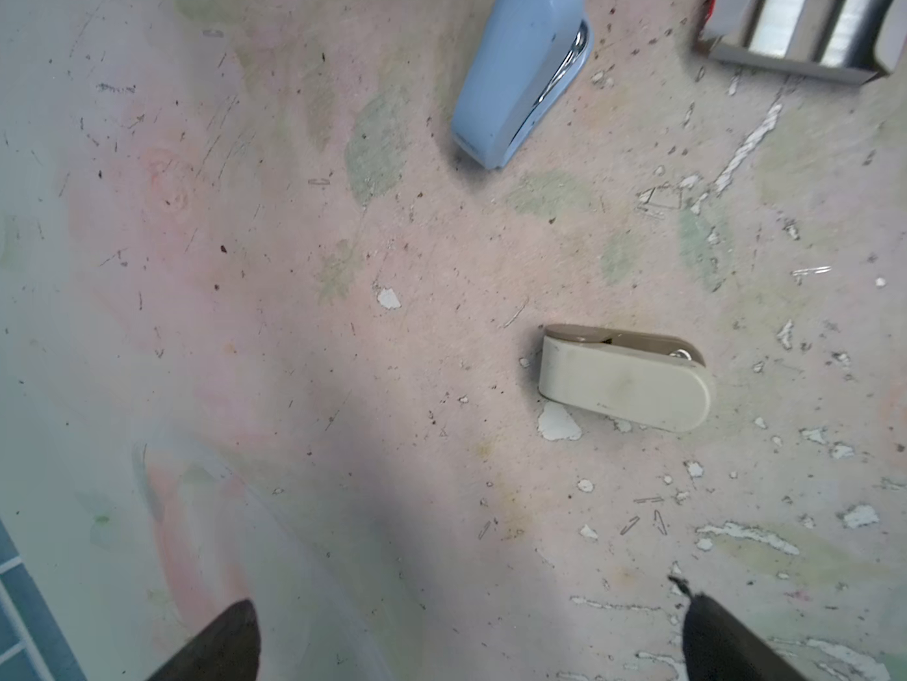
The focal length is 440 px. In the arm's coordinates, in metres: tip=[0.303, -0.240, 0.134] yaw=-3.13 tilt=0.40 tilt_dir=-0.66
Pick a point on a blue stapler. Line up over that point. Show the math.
Blue stapler: pixel (538, 34)
Going straight down, the gripper lands at: (545, 420)
Offset right in the image ≈ -0.001 m
Offset up in the image ≈ 0.136 m
Image right, in the arm's axes = (cos(yaw), sin(yaw)) = (cos(-3.13), sin(-3.13)) = (-1.000, -0.012)
Image up, in the arm's axes = (-sin(yaw), cos(yaw)) = (0.012, -1.000)
Move = offset right · image right + offset up · image up = -0.001 · (-1.000, -0.012) + 0.136 · (0.012, -1.000) = (0.003, -0.136) m
Target = tip + move = (0.303, -0.240) + (0.003, -0.136) = (0.306, -0.376) m
Distance to move = √(0.003² + (-0.136)²) = 0.136 m
Lined up before the move (within 0.02 m)? 0.136 ≥ 0.02, so no
